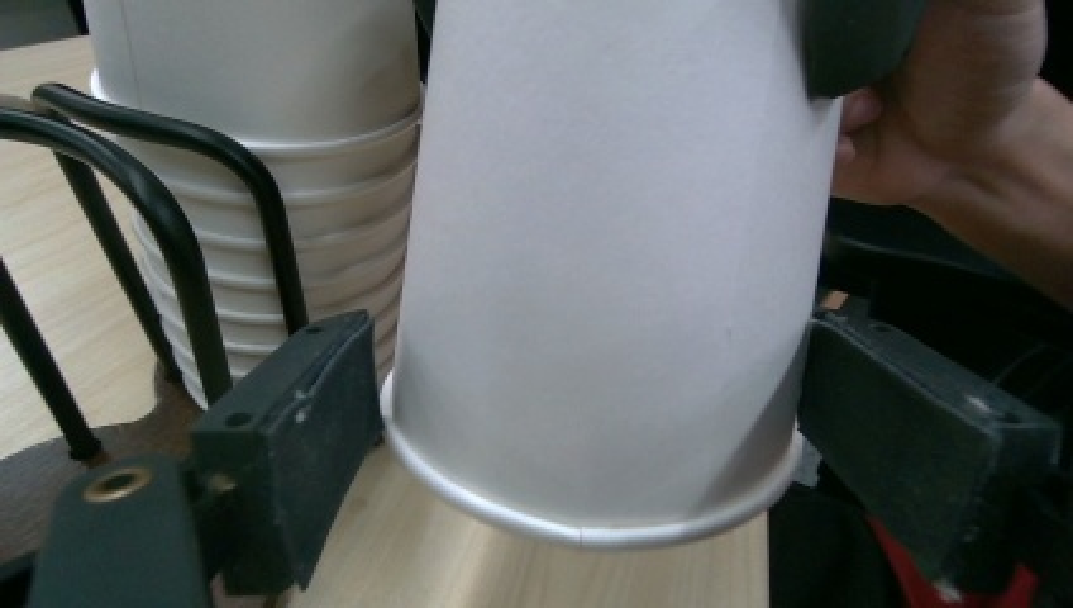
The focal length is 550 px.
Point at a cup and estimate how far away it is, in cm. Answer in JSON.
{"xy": [608, 254], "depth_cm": 6.8}
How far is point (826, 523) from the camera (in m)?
0.30
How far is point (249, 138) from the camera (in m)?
0.13
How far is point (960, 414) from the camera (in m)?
0.06
